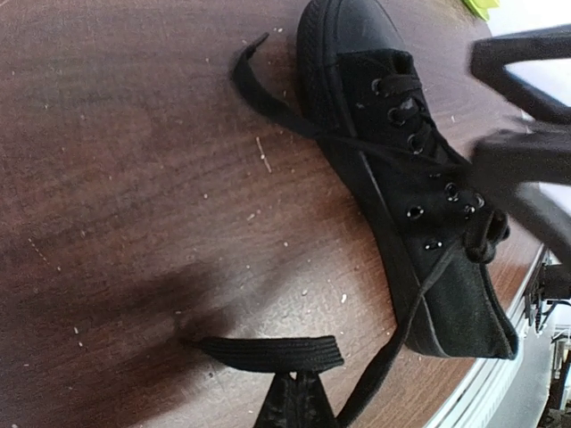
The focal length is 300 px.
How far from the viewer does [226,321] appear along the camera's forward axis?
4.92 inches

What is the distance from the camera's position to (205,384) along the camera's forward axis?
11.6 cm

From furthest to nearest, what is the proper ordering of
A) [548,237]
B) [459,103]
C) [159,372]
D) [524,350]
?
[524,350] → [459,103] → [159,372] → [548,237]

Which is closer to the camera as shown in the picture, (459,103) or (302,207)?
(302,207)

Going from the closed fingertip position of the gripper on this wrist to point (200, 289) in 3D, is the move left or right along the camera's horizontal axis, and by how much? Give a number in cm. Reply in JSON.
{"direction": "left", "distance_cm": 4.0}

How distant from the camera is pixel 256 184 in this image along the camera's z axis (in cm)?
13.9

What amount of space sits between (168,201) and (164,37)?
0.08 meters

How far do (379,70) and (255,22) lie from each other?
0.255 ft

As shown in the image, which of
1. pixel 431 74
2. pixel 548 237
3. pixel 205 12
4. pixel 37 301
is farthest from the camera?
pixel 431 74

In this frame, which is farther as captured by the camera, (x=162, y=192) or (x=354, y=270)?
(x=354, y=270)

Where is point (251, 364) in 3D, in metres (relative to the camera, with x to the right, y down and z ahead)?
(-0.014, 0.045, 0.089)

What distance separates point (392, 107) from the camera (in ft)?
0.43

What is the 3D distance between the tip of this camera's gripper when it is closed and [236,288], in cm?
5.1

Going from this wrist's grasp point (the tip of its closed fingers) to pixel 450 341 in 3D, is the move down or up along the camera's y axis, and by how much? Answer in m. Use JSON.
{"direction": "down", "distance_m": 0.020}

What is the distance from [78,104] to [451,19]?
0.46 meters

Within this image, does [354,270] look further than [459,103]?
No

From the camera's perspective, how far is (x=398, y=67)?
0.14 m

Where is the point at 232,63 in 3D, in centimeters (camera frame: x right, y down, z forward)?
(-3.1, -8.1, 13.7)

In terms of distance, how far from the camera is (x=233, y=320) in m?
0.13

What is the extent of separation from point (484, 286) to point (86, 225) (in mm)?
193

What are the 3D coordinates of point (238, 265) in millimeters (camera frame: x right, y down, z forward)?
(-24, 19, 131)

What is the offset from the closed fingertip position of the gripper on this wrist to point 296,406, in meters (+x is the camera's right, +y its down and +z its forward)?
(0.000, -0.005, -0.024)

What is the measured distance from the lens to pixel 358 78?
130mm

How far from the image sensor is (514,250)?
334 mm

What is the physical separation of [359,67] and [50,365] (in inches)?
7.40

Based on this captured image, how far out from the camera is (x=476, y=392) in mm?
257

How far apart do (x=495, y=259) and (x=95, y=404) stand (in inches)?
14.69
